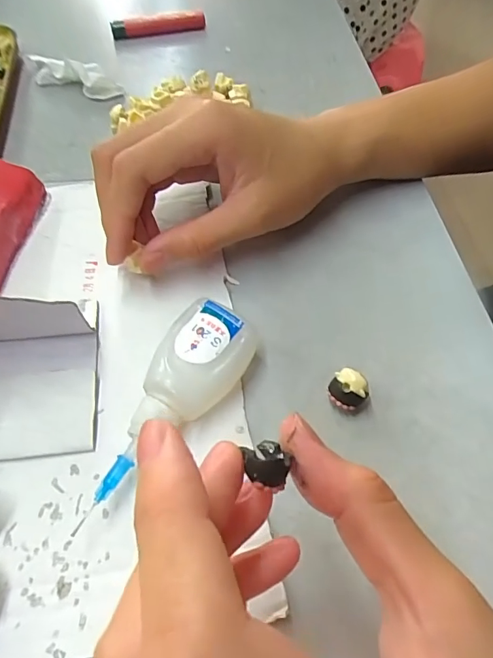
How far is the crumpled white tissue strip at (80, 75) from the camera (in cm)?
34.0
